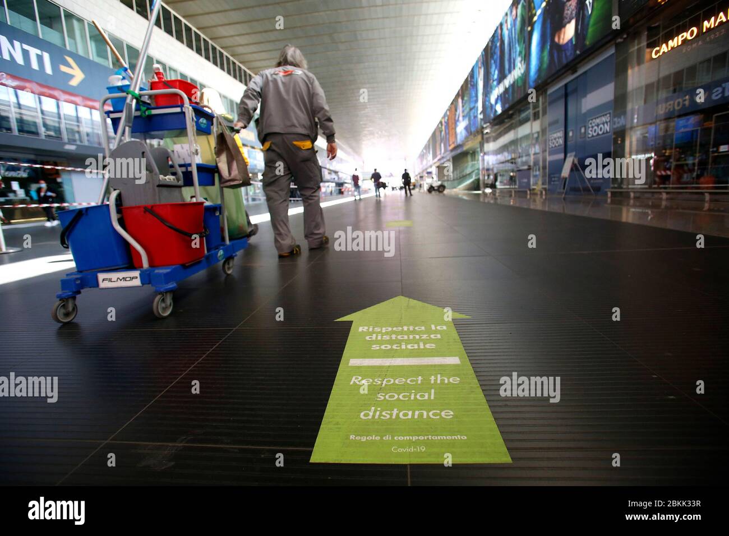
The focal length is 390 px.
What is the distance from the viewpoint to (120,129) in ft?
10.7

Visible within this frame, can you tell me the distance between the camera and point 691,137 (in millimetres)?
8914

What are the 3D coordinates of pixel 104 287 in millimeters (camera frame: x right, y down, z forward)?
(-1789, 137, 2703)

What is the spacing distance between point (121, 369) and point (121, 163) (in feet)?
5.27

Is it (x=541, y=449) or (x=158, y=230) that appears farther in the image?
(x=158, y=230)

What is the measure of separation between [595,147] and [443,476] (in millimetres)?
14446

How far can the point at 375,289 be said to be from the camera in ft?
10.3

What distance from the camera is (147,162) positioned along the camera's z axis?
2.92 metres

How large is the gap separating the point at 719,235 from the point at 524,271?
2.91 metres

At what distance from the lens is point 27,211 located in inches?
532

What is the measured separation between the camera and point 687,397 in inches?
56.4

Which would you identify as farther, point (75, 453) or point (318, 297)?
point (318, 297)

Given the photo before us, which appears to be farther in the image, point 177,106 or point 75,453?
point 177,106

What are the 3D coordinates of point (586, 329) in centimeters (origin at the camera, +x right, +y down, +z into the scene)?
(119, 33, 210)

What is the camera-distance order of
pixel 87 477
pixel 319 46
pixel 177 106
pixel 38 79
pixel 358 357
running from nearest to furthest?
1. pixel 87 477
2. pixel 358 357
3. pixel 177 106
4. pixel 38 79
5. pixel 319 46

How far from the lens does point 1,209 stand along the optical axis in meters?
12.1

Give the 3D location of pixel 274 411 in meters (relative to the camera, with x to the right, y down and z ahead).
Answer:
(-0.34, 0.54, 1.47)

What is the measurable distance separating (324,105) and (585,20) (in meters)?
10.6

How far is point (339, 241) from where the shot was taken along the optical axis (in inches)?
236

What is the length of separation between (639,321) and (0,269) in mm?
6791

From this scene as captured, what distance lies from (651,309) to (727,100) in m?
8.69

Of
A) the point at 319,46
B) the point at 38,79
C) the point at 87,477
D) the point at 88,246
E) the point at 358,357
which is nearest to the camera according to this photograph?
the point at 87,477

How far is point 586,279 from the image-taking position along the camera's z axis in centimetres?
307
